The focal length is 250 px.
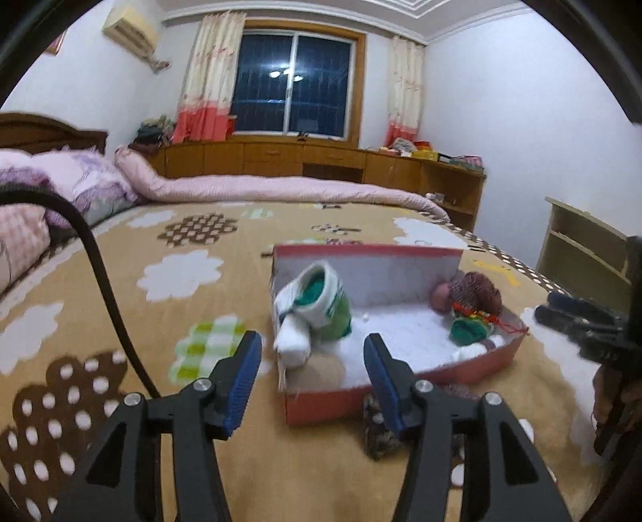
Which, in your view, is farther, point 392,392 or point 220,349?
point 220,349

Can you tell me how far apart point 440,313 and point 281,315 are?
23.7 centimetres

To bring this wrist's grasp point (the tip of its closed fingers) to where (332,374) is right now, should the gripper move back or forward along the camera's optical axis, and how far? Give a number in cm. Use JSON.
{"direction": "forward", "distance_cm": 4.5}

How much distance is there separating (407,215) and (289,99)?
2.247 metres

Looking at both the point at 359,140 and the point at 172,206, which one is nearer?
the point at 172,206

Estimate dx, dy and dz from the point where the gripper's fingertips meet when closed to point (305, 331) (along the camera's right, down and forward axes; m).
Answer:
(-0.004, 0.010, 0.061)

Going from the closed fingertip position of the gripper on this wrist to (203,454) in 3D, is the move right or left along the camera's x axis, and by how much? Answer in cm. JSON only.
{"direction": "left", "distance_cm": 2.7}

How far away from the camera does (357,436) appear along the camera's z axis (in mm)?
161

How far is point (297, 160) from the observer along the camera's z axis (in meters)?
2.059

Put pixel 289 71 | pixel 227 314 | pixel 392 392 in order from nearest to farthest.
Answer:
pixel 392 392 → pixel 227 314 → pixel 289 71

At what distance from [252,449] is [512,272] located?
686 millimetres

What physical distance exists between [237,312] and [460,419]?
0.914ft

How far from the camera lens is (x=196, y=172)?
190.6cm

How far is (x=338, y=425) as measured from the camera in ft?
0.560

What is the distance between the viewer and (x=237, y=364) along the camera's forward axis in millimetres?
88

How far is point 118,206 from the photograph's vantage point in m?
0.719

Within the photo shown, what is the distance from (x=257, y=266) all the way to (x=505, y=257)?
73.3cm

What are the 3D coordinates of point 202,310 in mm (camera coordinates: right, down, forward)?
(-141, 46, 297)

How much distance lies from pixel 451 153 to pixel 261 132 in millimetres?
1996

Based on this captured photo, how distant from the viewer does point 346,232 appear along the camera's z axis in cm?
62.6

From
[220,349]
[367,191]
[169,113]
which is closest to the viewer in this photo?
[220,349]

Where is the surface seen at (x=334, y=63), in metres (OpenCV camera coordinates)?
(0.279, -2.483, 2.088)

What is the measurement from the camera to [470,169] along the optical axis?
154.9 cm

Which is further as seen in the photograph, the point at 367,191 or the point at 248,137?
the point at 248,137

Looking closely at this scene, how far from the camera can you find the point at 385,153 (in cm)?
208.7

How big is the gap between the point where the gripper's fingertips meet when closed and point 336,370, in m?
0.068

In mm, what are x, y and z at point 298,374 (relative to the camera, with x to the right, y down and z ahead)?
(-9, 74, 174)
